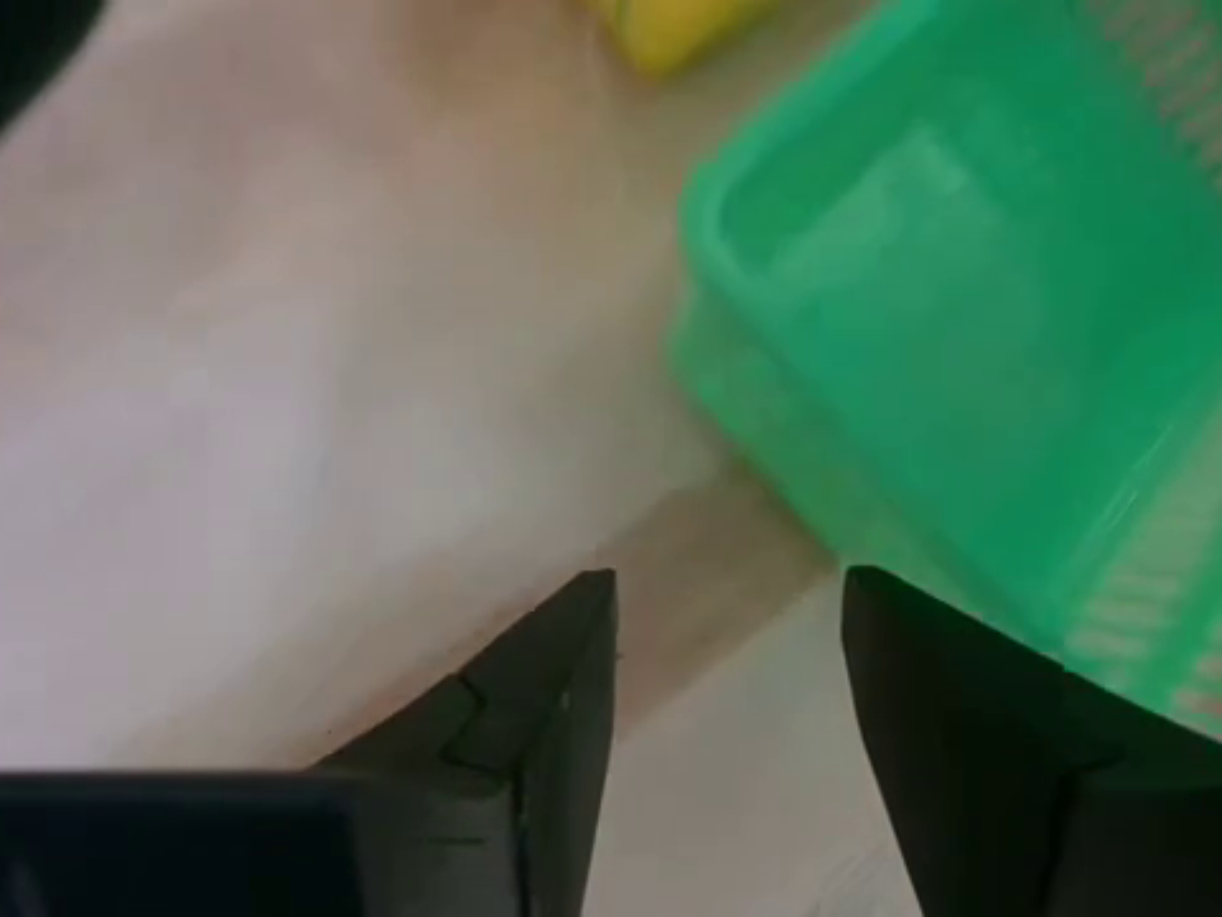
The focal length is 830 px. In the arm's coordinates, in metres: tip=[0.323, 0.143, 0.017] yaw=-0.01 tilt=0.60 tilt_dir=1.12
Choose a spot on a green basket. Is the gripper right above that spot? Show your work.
Green basket: pixel (1065, 383)
Where the gripper would land: (673, 613)
Gap right in the image ≈ 0.083 m
Gap up in the image ≈ 0.046 m
Image right, in the arm's axes = (cos(yaw), sin(yaw)) = (cos(-0.01), sin(-0.01)) = (1.000, -0.010)
Image up, in the arm's axes = (-sin(yaw), cos(yaw)) = (0.010, 1.000)
Move = gap right · image right + gap up · image up = 0.083 · (1.000, -0.010) + 0.046 · (0.010, 1.000) = (0.083, 0.045) m
Target = tip + move = (0.323, 0.143) + (0.083, 0.045) = (0.406, 0.188) m
Distance to move = √(0.083² + 0.045²) = 0.094 m
Lined up (within 0.02 m)? 0.094 ≥ 0.02, so no
